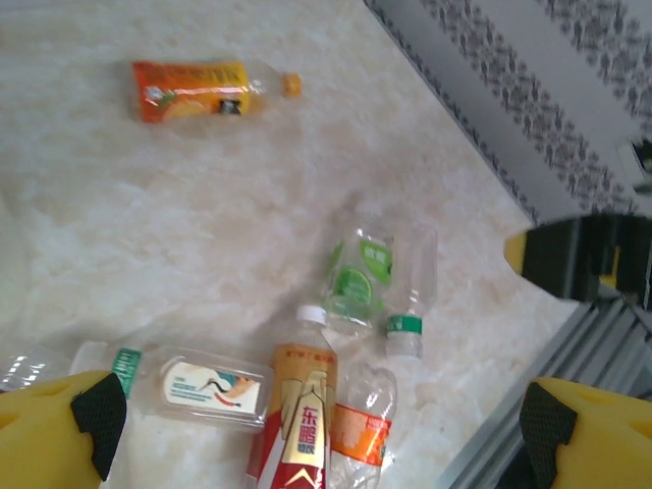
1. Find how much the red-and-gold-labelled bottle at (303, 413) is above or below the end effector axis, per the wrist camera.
Down by 8.1 inches.
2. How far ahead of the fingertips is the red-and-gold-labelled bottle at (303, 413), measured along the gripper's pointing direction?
~7.0 inches.
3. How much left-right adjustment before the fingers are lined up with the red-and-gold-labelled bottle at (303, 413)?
Left by 0.6 inches.
